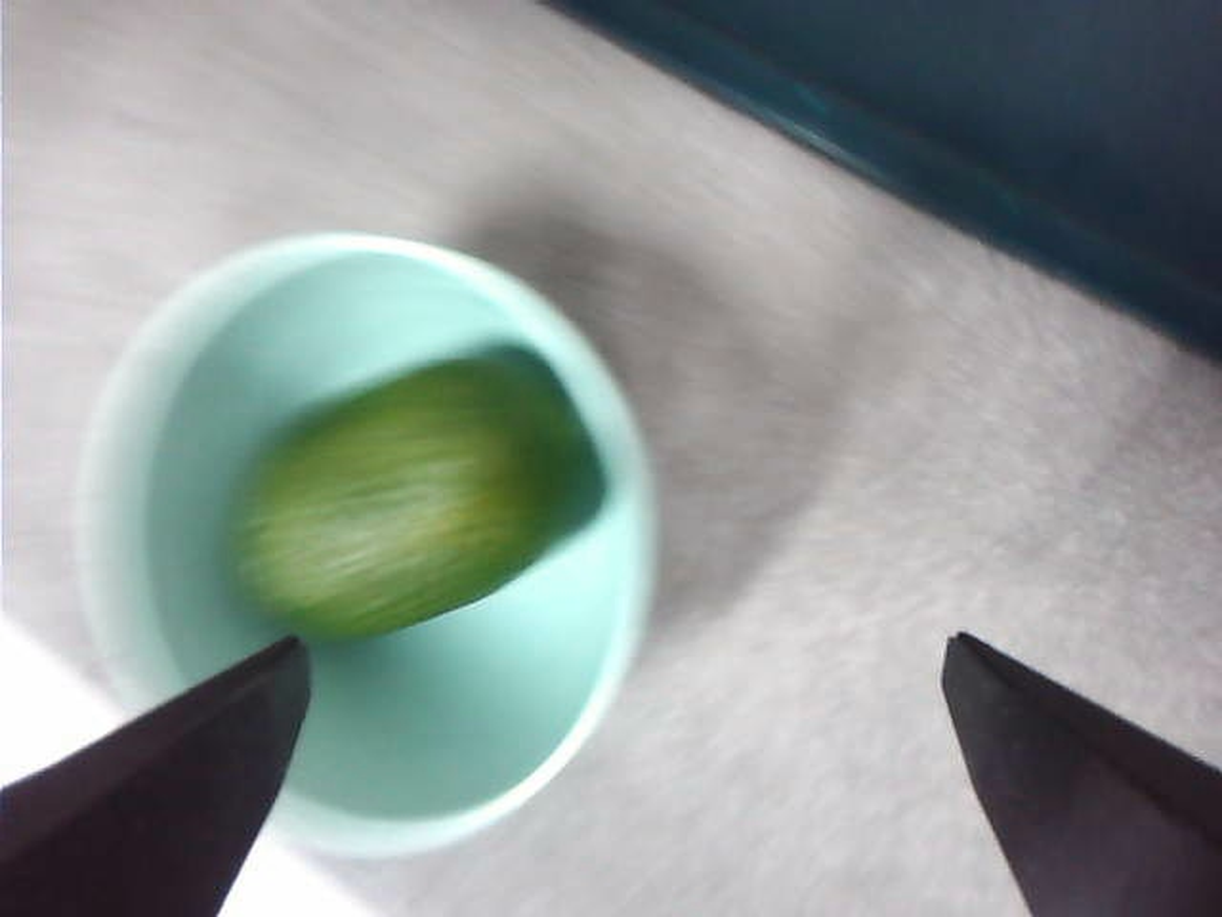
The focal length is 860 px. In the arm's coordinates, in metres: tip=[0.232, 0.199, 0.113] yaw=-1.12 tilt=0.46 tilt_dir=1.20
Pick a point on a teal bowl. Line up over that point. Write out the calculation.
Teal bowl: pixel (443, 721)
Going straight down, the gripper lands at: (747, 562)
Error right in the picture ≈ -0.065 m
Error up in the picture ≈ -0.036 m
Picture right, in the arm's axes = (cos(yaw), sin(yaw)) = (cos(-1.12), sin(-1.12)) = (0.436, -0.900)
Picture up, in the arm's axes = (-sin(yaw), cos(yaw)) = (0.900, 0.436)
Move = error right · picture right + error up · picture up = -0.065 · (0.436, -0.900) + (-0.036) · (0.900, 0.436) = (-0.061, 0.043) m
New position = tip + move = (0.232, 0.199) + (-0.061, 0.043) = (0.171, 0.242) m
Length of the move = √((-0.061)² + 0.043²) = 0.075 m
Lined up before moving (within 0.02 m)? 0.075 ≥ 0.02, so no
